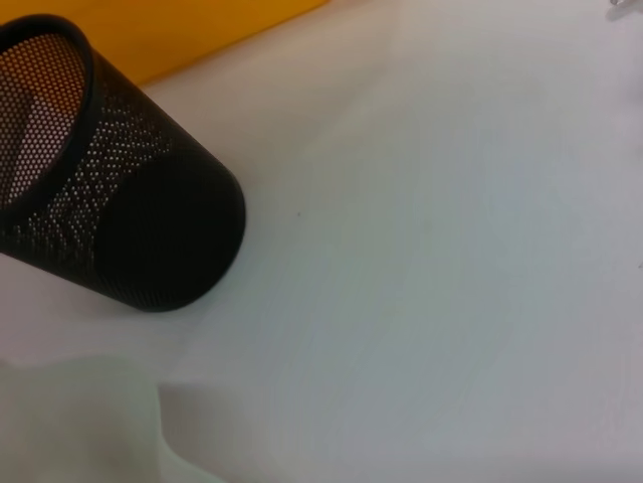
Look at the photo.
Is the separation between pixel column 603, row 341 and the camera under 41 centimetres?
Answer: Yes.
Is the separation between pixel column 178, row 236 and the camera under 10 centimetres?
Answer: No.
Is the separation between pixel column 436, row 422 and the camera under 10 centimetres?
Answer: No.
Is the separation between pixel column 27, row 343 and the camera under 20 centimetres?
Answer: No.
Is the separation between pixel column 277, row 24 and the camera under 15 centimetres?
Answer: No.
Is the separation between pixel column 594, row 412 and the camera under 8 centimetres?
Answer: No.
